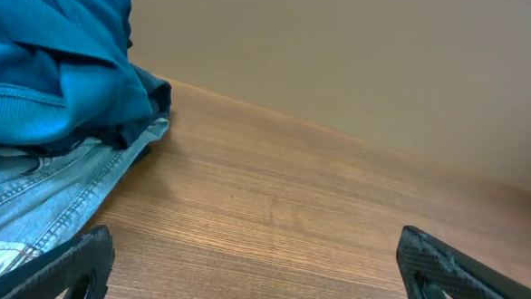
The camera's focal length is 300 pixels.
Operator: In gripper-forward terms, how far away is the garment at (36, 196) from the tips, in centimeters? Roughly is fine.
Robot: 13 centimeters
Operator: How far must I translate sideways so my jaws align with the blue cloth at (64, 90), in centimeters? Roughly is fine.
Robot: left 13 centimeters
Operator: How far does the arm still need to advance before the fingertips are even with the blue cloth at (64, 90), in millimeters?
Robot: 121 millimeters
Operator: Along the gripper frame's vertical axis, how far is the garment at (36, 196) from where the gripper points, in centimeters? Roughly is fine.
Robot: down 8 centimeters
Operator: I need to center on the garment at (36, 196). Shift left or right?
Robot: left
